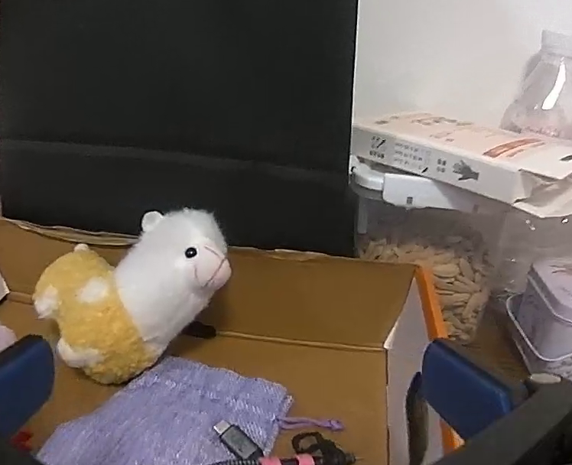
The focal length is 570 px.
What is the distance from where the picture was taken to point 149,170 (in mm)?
369

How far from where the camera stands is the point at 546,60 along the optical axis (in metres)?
0.389

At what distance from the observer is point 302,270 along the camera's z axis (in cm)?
36.9

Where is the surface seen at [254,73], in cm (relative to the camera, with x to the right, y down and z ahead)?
(-1.8, -9.5, 33.2)

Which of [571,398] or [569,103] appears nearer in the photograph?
[571,398]

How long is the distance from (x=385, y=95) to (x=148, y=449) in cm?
31.8

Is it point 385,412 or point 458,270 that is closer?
point 385,412

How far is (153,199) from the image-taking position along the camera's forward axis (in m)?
0.376

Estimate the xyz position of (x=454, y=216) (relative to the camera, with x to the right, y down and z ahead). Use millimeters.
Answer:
(111, -10, 362)

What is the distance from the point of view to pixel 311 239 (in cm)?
36.7

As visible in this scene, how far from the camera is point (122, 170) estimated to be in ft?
1.220

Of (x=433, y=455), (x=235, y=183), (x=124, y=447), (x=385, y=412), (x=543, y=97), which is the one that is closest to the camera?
(x=433, y=455)

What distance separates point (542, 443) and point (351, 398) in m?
0.281

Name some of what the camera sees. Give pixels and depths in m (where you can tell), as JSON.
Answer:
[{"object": "open cardboard box", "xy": [407, 337]}, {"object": "plush alpaca", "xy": [132, 299], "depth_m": 0.312}, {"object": "purple knit pouch", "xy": [163, 414], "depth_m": 0.292}, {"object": "black paper bag", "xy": [178, 39], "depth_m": 0.335}]

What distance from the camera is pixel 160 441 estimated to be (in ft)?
0.891

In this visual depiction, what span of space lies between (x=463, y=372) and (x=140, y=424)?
21.1 centimetres

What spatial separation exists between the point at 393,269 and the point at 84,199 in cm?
21.7

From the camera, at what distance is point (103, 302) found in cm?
31.1
